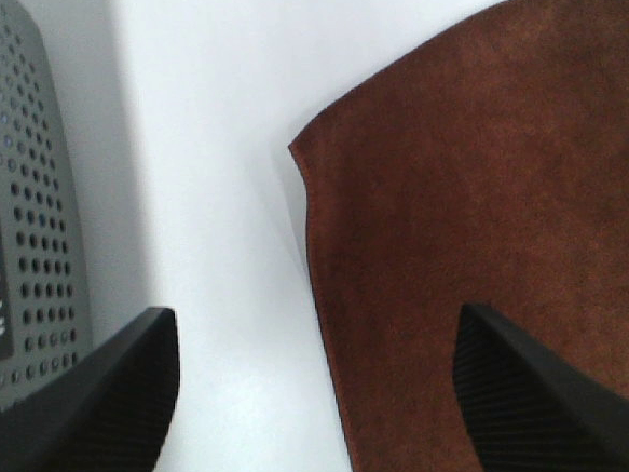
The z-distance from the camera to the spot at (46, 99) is 0.296 m.
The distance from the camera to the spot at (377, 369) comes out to 0.293 m.
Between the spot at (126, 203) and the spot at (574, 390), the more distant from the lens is the spot at (126, 203).
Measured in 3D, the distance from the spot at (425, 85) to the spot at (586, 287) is 0.145 m.
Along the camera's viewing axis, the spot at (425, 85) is 0.312 m out.
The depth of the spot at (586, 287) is 0.298 m.
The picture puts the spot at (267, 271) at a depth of 0.300 m.
